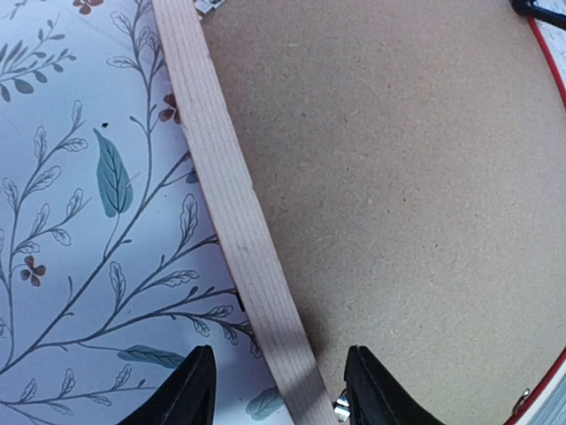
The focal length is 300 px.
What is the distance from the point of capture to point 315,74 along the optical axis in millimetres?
119

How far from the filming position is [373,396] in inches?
2.60

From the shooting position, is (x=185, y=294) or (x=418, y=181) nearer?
(x=185, y=294)

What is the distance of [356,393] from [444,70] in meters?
0.160

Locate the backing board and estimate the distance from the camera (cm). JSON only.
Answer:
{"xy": [398, 177], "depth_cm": 12.4}

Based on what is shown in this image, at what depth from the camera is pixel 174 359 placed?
10.1cm

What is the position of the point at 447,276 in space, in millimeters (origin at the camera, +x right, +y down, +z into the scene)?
(80, 33, 127)

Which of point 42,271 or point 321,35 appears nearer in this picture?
point 42,271

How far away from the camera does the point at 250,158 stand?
11.0 centimetres

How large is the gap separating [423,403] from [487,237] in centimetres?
9.4

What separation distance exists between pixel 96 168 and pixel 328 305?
104 millimetres

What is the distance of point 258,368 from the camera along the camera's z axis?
0.358ft

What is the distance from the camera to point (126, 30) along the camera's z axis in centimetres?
10.5

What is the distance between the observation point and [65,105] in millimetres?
97

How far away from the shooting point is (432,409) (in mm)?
123

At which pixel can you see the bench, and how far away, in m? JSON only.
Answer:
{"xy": [88, 221], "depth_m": 0.097}

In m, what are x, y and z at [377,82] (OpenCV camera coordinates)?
(0.044, -0.058, 0.126)
